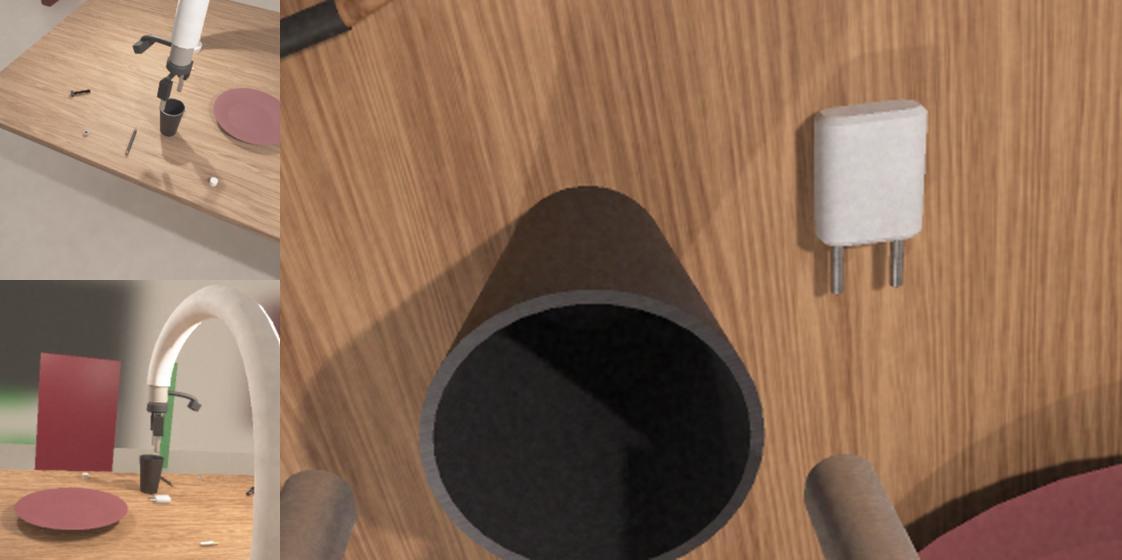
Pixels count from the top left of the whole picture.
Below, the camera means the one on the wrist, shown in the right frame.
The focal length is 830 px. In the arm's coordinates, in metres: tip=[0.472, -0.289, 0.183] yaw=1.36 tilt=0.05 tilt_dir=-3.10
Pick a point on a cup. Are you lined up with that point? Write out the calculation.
Cup: pixel (590, 400)
Going straight down, the gripper lands at: (580, 242)
Offset right in the image ≈ 0.002 m
Offset up in the image ≈ -0.035 m
Image right, in the arm's axes = (cos(yaw), sin(yaw)) = (cos(1.36), sin(1.36)) = (0.209, 0.978)
Image up, in the arm's axes = (-sin(yaw), cos(yaw)) = (-0.978, 0.209)
Move = offset right × image right + offset up × image up = 0.002 × (0.209, 0.978) + (-0.035) × (-0.978, 0.209) = (0.035, -0.005) m
Goal = tip + move = (0.472, -0.289) + (0.035, -0.005) = (0.507, -0.294) m
Distance to move = √(0.035² + (-0.005)²) = 0.035 m
Lined up (within 0.02 m)? 0.035 ≥ 0.02, so no
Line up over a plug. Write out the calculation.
Plug: pixel (868, 179)
Going straight down, the gripper lands at: (580, 242)
Offset right in the image ≈ 0.086 m
Offset up in the image ≈ 0.023 m
Image right, in the arm's axes = (cos(yaw), sin(yaw)) = (cos(1.36), sin(1.36)) = (0.209, 0.978)
Image up, in the arm's axes = (-sin(yaw), cos(yaw)) = (-0.978, 0.209)
Move = offset right × image right + offset up × image up = 0.086 × (0.209, 0.978) + 0.023 × (-0.978, 0.209) = (-0.005, 0.089) m
Goal = tip + move = (0.472, -0.289) + (-0.005, 0.089) = (0.467, -0.200) m
Distance to move = √((-0.005)² + 0.089²) = 0.089 m
Already lined up (within 0.02 m)? 0.089 ≥ 0.02, so no
